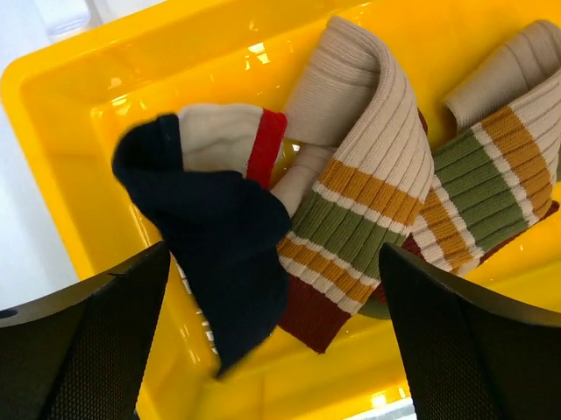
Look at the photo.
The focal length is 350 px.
Could you tell me how far apart the surface at [487, 143] and the yellow bin @ [88, 175] really are? Give it in centimetres. -> Around 24.0cm, point to point.
Could you tell me how far apart the white-and-red cuff @ [224, 138] and the surface at [362, 155] really are? Give it in centimetres. -> Around 8.3cm, point to point.
Could you tell me how far apart the surface at [380, 344] and the surface at [103, 318] really are? Give it in centimetres. -> Around 18.4cm, point to point.
Could you tell me how far apart the surface at [45, 172] and the surface at [188, 87] really are? Give it in centimetres. -> Around 10.3cm, point to point.
